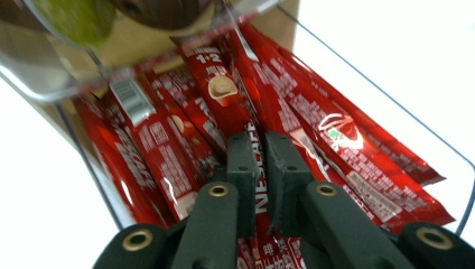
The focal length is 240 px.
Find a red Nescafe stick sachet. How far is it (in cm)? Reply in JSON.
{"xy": [121, 159], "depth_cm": 8.3}
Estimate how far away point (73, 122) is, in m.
0.09
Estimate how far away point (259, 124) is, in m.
0.10
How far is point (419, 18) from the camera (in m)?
0.27
